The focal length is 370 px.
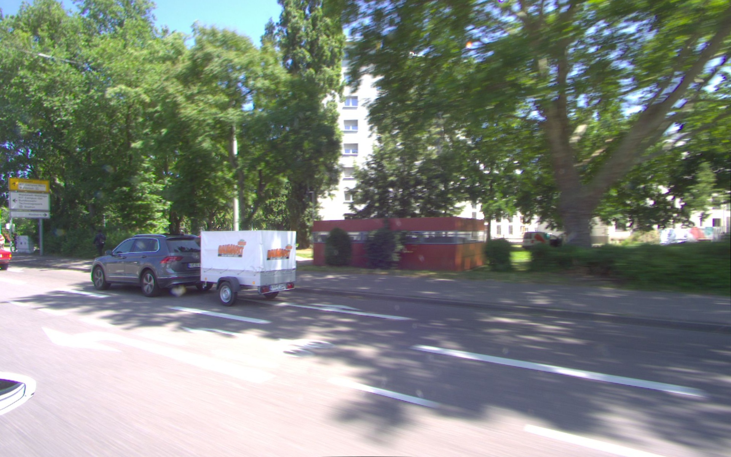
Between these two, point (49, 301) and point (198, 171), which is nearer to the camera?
point (49, 301)

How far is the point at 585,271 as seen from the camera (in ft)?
36.7

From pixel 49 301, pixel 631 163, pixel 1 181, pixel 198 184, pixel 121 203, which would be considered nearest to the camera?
pixel 49 301

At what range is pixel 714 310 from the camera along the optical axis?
282 inches

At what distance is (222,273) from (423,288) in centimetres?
524

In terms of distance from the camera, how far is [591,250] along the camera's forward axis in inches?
458

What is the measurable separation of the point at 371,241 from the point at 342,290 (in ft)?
18.1

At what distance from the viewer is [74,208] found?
32.5 metres

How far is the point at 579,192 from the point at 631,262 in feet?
11.8

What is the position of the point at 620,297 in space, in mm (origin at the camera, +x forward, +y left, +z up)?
(8605, -5844, -1372)

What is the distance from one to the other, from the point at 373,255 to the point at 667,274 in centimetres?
966

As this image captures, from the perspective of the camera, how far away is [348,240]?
16677mm

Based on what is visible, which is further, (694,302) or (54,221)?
(54,221)

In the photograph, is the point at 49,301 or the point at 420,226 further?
the point at 420,226

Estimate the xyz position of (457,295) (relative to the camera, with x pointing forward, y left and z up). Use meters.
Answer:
(9.10, -2.21, -1.41)

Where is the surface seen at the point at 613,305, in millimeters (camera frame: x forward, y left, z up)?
(7748, -5120, -1402)

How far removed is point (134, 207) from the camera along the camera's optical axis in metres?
24.8

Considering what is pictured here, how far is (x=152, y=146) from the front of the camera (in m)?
18.1

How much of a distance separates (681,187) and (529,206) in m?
10.5

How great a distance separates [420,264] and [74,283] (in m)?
12.8

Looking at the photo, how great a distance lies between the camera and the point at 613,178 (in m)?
11.7

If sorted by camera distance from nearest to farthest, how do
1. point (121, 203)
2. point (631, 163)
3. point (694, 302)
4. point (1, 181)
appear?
1. point (694, 302)
2. point (631, 163)
3. point (121, 203)
4. point (1, 181)

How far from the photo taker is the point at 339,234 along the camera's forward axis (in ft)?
54.4
